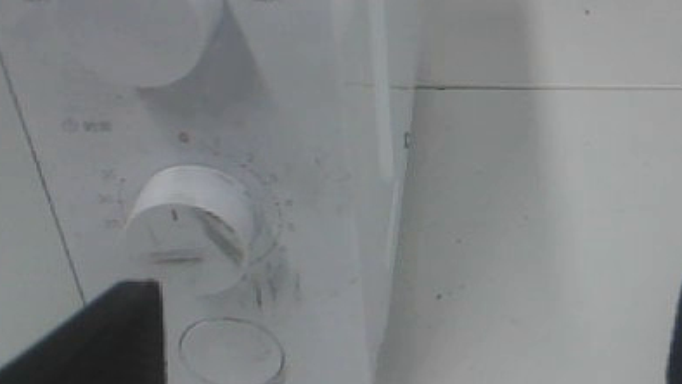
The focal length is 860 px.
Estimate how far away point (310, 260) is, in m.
0.272
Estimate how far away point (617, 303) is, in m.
0.381
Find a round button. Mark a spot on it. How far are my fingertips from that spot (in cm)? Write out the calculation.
Where the fingertips would meet: at (418, 339), depth ≈ 12.0 cm
Round button: at (227, 352), depth ≈ 29.7 cm
Ahead = object depth - fingertip depth = 29.7 - 12.0 = 17.7 cm
Right of the fingertips ≈ -6.5 cm
Down from the fingertips ≈ 5.0 cm
Straight-line distance = √(ahead² + right² + down²) = √(17.7² + (-6.5)² + 5.0²) = 19.5 cm
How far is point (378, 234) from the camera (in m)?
0.326
